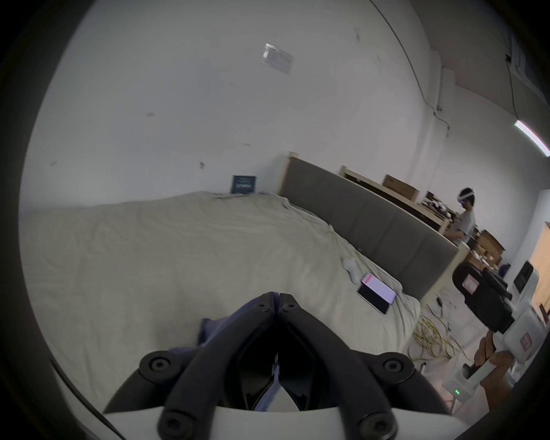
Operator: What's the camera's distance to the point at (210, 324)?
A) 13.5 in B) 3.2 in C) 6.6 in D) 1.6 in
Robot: A
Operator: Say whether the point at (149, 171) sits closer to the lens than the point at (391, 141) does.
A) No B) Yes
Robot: B
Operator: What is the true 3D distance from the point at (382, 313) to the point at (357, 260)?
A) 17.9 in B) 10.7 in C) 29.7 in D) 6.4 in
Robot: B
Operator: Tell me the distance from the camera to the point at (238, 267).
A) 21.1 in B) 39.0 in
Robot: A
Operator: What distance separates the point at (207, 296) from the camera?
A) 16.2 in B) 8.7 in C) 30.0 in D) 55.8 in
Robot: A
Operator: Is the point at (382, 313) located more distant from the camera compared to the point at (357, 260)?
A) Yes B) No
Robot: B
